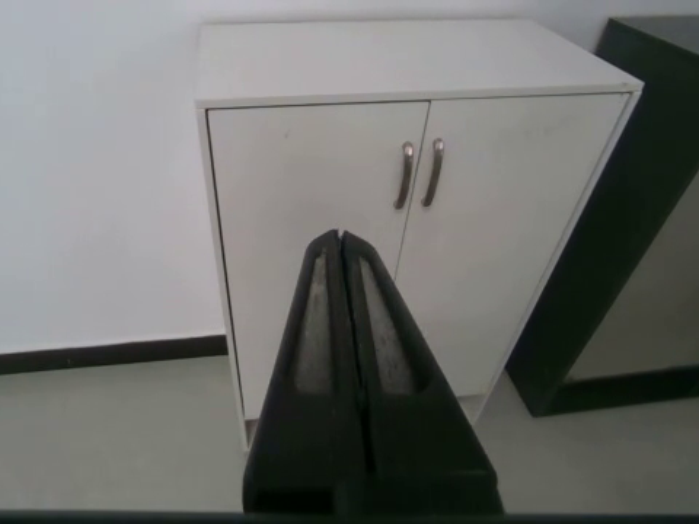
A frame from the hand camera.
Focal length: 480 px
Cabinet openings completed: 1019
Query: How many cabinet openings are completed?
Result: 1019 openings
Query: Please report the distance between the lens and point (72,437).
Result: About 94.5 centimetres
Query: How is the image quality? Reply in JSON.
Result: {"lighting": "dim", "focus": "slightly soft"}
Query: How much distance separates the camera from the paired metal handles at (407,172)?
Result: About 55.8 centimetres
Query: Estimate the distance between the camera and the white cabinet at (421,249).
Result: About 66.3 centimetres
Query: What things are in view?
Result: Cabinet, gripper, dark-framed furniture, wall, floor
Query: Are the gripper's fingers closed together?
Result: Yes, the gripper's fingers are together.
